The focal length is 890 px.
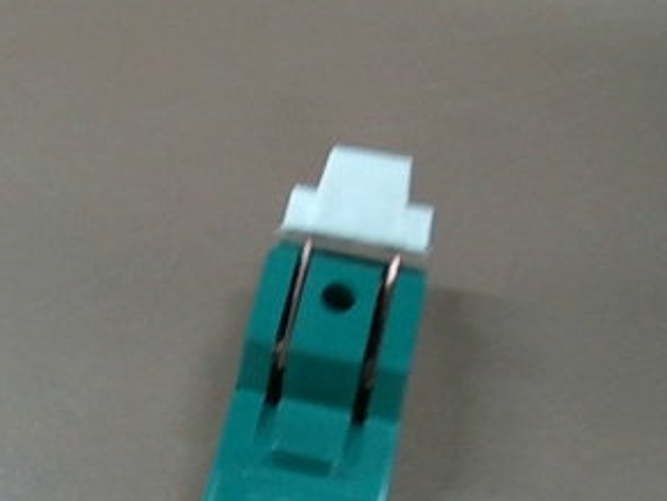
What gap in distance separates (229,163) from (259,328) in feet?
0.332

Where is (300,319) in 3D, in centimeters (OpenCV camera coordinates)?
(-0.8, 1.7, 21.3)

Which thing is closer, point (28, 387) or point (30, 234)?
point (28, 387)

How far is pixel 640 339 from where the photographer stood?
27.3 cm

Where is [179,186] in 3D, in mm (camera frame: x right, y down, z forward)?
(-51, -21, 293)

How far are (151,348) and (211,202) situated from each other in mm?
56

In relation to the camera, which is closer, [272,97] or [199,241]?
[199,241]

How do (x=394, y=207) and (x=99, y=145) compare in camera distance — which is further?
(x=99, y=145)

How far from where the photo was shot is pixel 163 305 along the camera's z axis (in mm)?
268

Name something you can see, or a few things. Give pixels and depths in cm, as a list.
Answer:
- load switch [316,470]: 20.9 cm

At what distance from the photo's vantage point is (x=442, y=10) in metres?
0.347

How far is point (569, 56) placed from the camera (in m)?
0.338

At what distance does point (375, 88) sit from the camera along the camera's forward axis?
0.323 metres

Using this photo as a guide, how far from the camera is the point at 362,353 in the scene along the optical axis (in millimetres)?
211

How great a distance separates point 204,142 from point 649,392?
6.42 inches

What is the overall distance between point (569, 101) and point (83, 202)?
0.572 feet

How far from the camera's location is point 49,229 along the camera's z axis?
0.919 ft

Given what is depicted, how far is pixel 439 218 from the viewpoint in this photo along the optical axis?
293 mm
